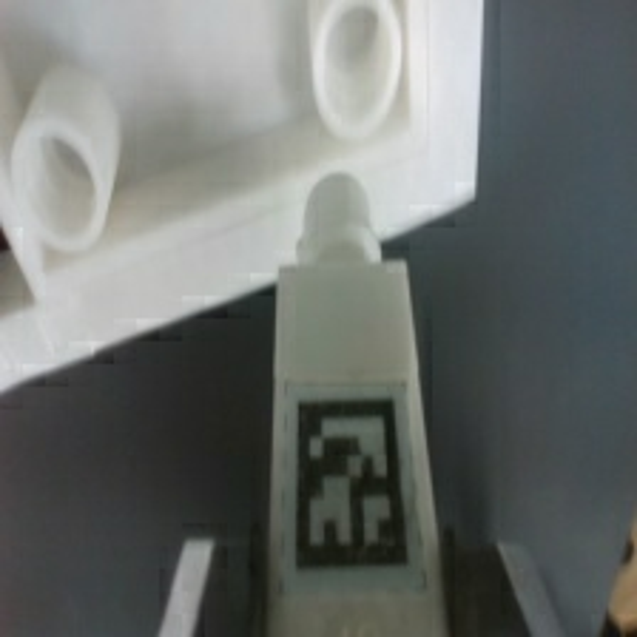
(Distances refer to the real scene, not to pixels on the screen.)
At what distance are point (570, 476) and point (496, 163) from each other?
185 millimetres

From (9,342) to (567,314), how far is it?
0.292 meters

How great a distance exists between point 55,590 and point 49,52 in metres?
0.237

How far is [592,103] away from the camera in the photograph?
21.8cm

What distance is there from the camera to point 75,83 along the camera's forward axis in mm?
173

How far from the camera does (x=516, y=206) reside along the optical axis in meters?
0.236

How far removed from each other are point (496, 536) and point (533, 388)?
9.6 centimetres

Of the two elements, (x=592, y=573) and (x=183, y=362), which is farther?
(x=592, y=573)

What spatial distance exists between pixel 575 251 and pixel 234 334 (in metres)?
0.192

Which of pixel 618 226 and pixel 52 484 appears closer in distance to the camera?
pixel 618 226

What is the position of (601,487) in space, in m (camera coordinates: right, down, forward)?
(0.215, 0.076, 0.347)

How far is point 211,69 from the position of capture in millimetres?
187

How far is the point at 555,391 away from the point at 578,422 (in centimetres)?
3.2

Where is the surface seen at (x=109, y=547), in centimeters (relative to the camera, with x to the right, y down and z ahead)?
(-14.6, 9.0, 30.8)

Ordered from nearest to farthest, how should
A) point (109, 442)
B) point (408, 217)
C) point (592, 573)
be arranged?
point (408, 217) → point (109, 442) → point (592, 573)

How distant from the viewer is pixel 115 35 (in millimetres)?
177

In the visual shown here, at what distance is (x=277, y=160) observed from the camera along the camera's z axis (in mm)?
185

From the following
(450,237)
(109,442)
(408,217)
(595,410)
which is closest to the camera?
(408,217)

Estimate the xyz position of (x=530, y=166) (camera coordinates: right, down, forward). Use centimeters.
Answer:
(10.5, -4.2, 22.8)

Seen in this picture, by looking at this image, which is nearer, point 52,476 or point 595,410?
point 52,476

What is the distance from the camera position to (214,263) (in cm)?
19.1

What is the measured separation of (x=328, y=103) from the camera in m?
0.171

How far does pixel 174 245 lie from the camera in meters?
0.187
